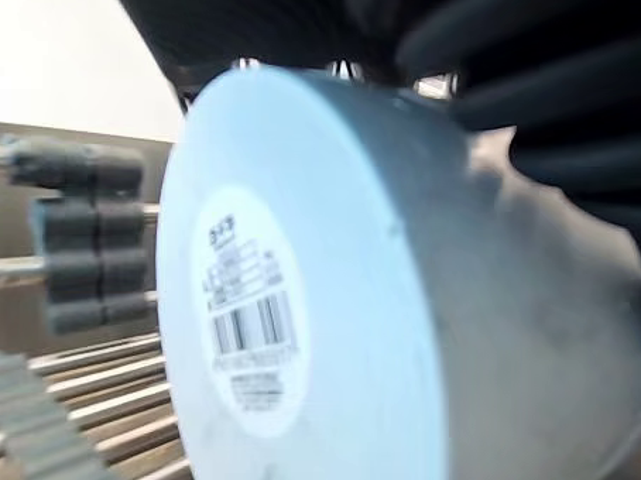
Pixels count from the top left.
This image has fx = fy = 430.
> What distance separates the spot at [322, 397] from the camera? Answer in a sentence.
The distance between the lens and the spot at [322, 397] is 6.2 centimetres.
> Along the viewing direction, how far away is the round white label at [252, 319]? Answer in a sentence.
The range from the camera to the round white label at [252, 319] is 7.3 centimetres.
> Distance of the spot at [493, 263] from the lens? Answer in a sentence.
From the lens, the spot at [493, 263] is about 5.6 centimetres away.
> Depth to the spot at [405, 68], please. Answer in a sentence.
The distance between the lens and the spot at [405, 68] is 6.2 centimetres.
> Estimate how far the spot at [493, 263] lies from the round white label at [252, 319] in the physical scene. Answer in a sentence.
The distance separating the round white label at [252, 319] and the spot at [493, 263] is roughly 4.0 centimetres.
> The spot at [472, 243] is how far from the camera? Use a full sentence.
The distance between the camera and the spot at [472, 243] comes out to 5.5 centimetres.
